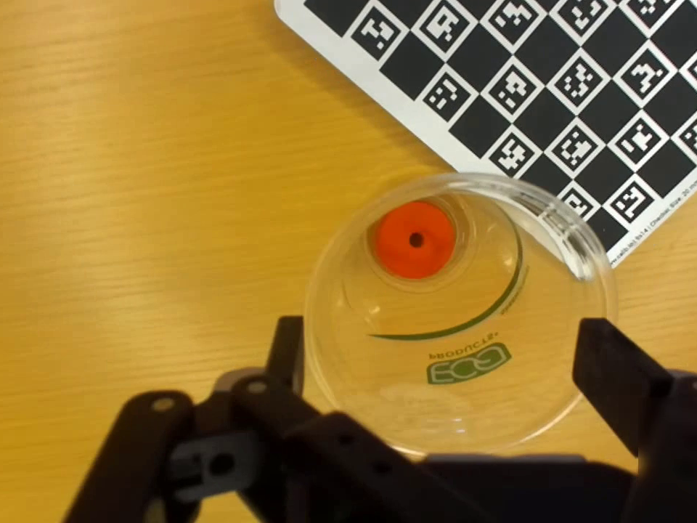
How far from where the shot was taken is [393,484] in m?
0.081

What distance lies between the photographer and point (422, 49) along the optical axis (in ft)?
0.737

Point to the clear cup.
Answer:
[467,349]

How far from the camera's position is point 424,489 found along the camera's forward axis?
0.078m

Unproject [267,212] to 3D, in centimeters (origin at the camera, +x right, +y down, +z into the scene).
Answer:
(-4.1, -2.5, 26.7)

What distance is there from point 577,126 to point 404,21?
3.52 inches

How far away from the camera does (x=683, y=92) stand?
0.769 ft

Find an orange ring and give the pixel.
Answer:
(414,240)

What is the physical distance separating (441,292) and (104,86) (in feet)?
0.627

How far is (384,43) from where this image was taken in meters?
0.224

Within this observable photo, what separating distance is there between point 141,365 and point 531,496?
10.14 inches

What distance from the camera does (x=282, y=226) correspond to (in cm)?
26.9

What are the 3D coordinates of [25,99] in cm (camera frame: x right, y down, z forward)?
(-15.3, -7.7, 25.1)

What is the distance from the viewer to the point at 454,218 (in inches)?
10.13

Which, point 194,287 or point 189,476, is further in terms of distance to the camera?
point 194,287

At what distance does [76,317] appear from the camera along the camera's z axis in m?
0.289

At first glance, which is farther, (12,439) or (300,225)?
(12,439)

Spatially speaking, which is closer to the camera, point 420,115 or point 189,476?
point 189,476

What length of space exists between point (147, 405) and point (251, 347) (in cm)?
18.9
